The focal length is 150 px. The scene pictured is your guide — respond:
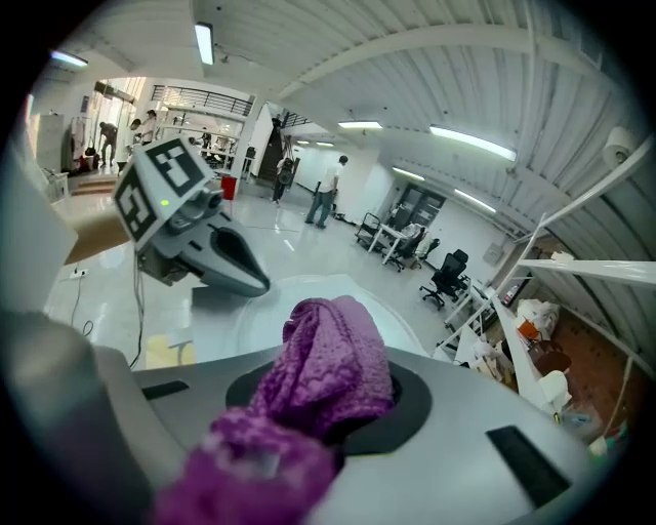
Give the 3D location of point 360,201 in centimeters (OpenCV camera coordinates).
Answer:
(98.2, -217.6, 512.2)

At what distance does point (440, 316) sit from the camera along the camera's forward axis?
2514 millimetres

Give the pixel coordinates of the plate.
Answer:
(261,319)

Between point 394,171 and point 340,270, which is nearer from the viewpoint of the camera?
point 340,270

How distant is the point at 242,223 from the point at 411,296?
135.54 inches

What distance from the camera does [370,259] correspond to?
3450 millimetres

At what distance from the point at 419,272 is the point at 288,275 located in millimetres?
3923

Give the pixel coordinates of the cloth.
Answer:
(328,368)

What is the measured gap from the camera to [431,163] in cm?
341.2

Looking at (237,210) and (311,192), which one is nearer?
(237,210)

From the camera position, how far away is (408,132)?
8.181 ft

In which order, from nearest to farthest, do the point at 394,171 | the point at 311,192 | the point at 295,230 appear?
the point at 295,230 < the point at 394,171 < the point at 311,192

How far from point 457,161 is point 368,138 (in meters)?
2.626

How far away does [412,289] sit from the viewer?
303.3 cm

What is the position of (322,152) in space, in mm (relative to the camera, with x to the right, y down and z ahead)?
(-412, -4690, 5656)

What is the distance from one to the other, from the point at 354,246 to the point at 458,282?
262.3 cm

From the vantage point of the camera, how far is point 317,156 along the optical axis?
583.4 centimetres

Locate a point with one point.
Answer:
(257,282)

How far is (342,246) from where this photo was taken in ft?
11.372

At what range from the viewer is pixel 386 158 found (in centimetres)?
447.9
